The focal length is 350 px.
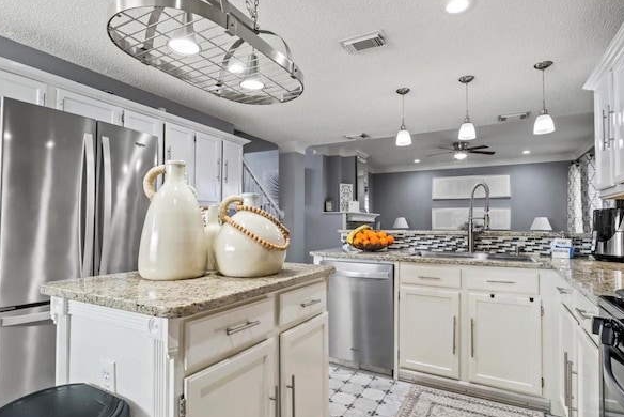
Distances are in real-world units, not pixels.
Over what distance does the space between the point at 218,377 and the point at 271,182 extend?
15.6 feet

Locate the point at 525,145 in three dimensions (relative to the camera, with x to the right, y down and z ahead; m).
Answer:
(3.85, -1.13, 6.43)

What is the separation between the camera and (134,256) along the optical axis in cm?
222

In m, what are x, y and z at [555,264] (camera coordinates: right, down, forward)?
(1.50, 0.35, 2.18)

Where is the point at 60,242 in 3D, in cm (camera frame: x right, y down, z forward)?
(-132, 18, 185)

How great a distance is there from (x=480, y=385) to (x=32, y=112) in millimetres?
3093

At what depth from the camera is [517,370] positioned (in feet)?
7.42

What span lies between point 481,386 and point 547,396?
1.22 ft

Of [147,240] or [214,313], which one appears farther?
[147,240]

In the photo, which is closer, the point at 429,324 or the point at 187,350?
the point at 187,350

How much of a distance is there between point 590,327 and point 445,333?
1.22 meters

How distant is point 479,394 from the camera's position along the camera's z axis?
93.1 inches

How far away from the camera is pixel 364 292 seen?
273 centimetres

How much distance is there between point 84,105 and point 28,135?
1.03 m

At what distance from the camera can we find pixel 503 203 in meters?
7.80

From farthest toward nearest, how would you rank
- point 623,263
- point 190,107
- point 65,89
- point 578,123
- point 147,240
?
1. point 578,123
2. point 190,107
3. point 65,89
4. point 623,263
5. point 147,240

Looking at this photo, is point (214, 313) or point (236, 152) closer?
point (214, 313)

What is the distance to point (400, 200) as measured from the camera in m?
8.79

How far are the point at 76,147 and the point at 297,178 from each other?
380 cm

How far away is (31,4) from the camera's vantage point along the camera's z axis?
2.05m

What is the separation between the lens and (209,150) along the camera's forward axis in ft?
12.4

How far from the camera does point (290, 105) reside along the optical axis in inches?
147

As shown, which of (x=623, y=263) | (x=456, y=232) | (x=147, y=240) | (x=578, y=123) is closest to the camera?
(x=147, y=240)
